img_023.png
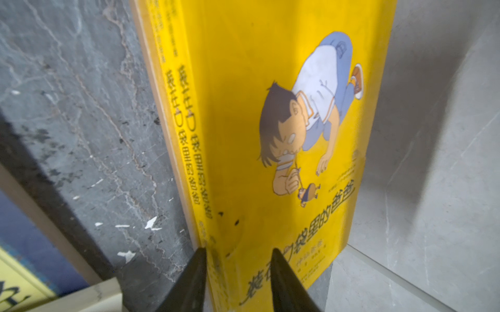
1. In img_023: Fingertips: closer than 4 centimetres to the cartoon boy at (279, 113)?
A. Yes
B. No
B
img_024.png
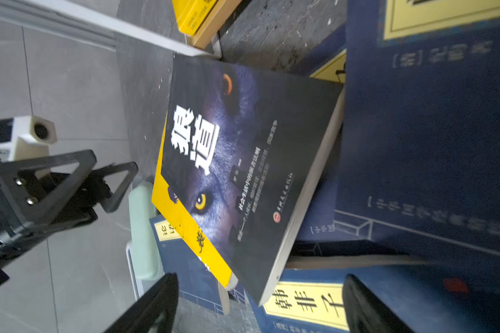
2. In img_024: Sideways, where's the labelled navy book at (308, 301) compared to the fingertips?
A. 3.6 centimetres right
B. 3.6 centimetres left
A
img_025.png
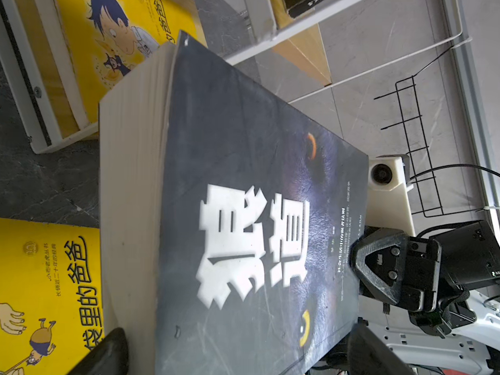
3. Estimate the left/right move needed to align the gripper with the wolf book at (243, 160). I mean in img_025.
0.3 centimetres right.
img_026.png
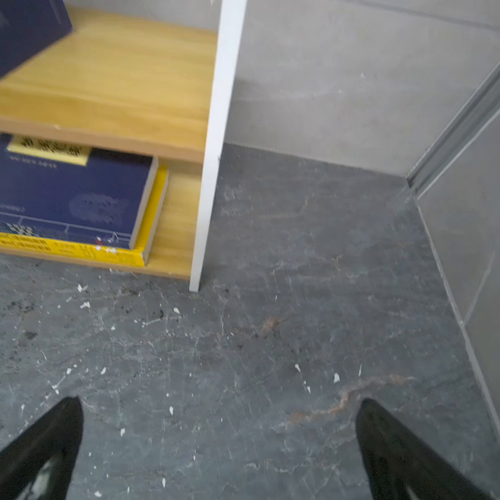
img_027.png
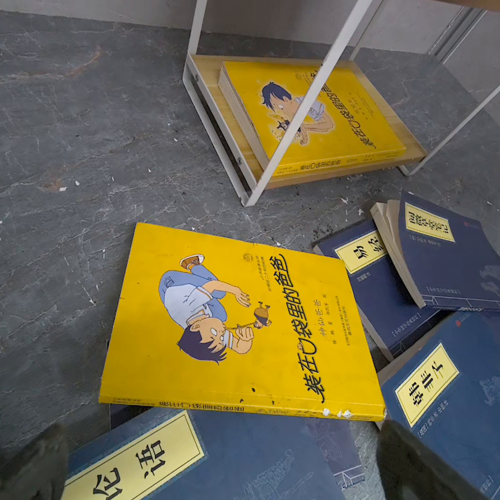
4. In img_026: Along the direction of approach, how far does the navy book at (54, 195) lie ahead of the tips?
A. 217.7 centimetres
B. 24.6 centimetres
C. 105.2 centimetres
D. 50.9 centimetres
B
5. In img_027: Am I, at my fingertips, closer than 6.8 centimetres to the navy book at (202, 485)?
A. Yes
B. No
B
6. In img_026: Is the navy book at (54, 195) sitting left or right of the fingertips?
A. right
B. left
B
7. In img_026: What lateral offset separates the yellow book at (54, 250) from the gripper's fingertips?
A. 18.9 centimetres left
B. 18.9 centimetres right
A
